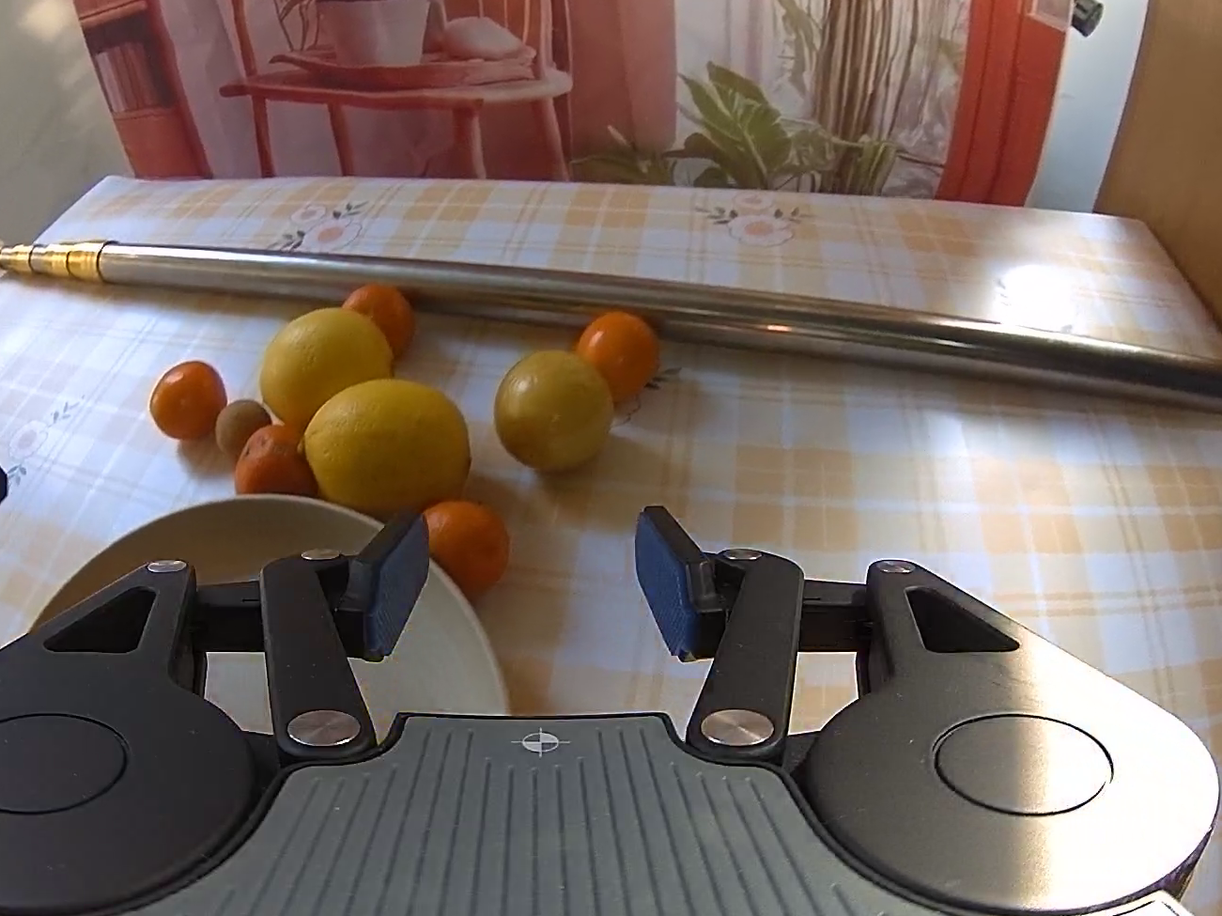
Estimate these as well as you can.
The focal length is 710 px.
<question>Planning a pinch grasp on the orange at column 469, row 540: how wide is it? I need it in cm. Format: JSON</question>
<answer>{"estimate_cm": 3.4}</answer>
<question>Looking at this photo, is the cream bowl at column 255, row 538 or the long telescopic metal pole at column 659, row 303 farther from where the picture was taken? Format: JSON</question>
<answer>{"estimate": "long telescopic metal pole"}</answer>
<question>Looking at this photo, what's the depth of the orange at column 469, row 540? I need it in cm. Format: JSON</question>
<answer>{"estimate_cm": 23.2}</answer>
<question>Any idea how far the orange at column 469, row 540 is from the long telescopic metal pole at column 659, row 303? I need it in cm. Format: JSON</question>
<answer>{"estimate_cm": 14.4}</answer>
